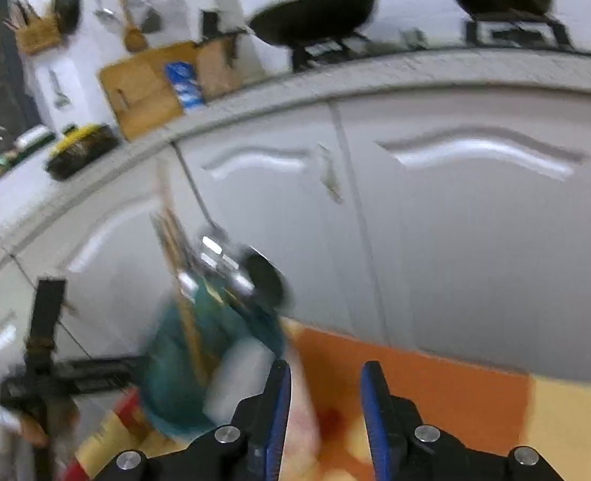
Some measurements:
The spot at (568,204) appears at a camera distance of 345 mm.
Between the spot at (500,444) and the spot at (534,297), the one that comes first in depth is the spot at (500,444).
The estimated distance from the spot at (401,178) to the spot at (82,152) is 896 mm.
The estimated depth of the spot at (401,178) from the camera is 501 mm.
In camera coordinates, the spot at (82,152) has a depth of 829 mm.
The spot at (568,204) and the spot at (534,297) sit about 188 mm from each other.
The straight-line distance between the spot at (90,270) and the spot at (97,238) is 70 mm.
